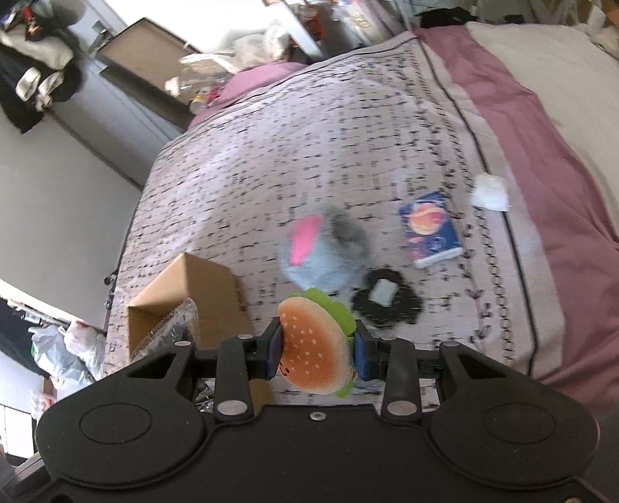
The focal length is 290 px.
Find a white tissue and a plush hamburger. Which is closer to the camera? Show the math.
White tissue: pixel (491, 191), depth: about 26.0 cm
Plush hamburger: pixel (319, 327), depth: about 11.5 cm
Comparison: 11.5 < 26.0
Closer: plush hamburger
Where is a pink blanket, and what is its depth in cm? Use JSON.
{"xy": [560, 191], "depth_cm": 22.4}
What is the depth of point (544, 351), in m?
0.193
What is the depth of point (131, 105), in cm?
105.3
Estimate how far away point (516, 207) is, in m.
0.263
